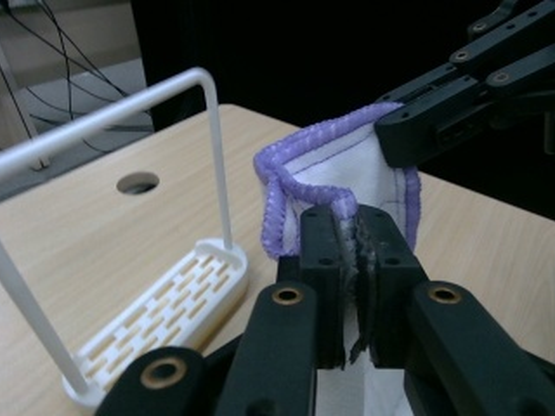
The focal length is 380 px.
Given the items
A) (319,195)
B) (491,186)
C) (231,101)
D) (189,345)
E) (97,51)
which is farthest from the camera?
(97,51)

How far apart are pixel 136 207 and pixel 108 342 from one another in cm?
17.9

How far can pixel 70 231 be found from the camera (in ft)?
1.343

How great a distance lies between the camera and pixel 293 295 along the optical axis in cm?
6.1

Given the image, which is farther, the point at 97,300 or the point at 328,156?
the point at 97,300

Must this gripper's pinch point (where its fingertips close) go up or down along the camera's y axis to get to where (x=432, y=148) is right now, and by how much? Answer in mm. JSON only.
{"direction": "up", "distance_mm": 31}

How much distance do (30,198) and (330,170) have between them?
0.429 m

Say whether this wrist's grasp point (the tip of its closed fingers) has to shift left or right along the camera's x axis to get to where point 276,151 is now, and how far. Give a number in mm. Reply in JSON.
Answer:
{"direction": "left", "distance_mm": 20}

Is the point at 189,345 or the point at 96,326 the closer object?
the point at 189,345

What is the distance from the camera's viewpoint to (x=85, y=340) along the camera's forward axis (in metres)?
0.310

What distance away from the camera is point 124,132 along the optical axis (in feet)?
6.056

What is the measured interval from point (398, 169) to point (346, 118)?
0.100 feet

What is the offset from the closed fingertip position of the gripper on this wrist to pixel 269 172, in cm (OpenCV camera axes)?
(-2.3, -2.1, 3.2)

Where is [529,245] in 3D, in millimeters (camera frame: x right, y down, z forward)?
(283, 42, 396)

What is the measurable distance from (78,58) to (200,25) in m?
0.568

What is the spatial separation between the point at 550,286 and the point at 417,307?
397 mm

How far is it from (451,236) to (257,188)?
0.238 m

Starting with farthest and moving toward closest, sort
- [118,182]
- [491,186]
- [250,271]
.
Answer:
[491,186]
[118,182]
[250,271]

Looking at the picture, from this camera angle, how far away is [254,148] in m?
0.551

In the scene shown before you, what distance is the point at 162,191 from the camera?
0.465 m

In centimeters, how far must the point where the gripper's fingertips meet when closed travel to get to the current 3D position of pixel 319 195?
2.0

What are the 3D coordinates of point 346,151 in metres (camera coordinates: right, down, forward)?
(0.027, -0.022, 0.144)

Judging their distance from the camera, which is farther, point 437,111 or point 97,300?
point 97,300

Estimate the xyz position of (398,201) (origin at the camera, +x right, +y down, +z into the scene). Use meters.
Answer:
(0.051, -0.003, 0.154)

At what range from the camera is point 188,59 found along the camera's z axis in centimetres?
136.0

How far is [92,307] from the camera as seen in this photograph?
33.5cm

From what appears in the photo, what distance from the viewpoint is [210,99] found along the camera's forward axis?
264 mm
